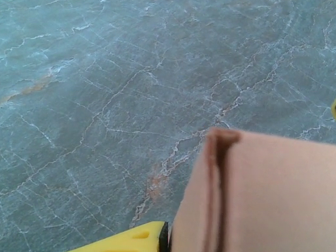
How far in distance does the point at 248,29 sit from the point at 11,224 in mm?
227

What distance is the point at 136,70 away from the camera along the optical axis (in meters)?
0.185

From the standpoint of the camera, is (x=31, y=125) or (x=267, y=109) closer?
(x=31, y=125)

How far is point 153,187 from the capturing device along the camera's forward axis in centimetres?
13.4

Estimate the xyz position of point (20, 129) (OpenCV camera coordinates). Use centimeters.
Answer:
(-8.2, 0.2, 14.6)

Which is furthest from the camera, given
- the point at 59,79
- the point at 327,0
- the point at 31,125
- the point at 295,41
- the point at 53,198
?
the point at 327,0

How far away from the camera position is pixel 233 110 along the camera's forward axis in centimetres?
17.3

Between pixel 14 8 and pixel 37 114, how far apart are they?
0.110 metres

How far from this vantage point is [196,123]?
163 mm

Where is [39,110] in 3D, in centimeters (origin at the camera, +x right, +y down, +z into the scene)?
(-7.6, -0.9, 15.6)

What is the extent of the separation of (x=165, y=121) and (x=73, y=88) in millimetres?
63

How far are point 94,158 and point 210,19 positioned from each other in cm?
16.8

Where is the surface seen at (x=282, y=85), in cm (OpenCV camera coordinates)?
(8.8, -3.1, 19.4)

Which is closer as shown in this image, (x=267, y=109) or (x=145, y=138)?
(x=145, y=138)

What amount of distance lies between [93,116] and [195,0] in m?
0.163

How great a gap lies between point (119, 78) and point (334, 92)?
16.5 cm

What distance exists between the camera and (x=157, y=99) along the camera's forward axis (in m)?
0.171

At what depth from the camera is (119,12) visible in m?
0.224

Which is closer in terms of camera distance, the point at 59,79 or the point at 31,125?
the point at 31,125

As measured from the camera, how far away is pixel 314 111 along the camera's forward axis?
0.182 metres

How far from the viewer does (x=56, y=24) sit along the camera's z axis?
0.204 metres

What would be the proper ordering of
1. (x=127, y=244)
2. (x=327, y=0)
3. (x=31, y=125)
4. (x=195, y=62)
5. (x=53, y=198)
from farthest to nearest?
(x=327, y=0)
(x=195, y=62)
(x=31, y=125)
(x=53, y=198)
(x=127, y=244)

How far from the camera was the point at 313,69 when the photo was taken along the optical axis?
0.211 meters
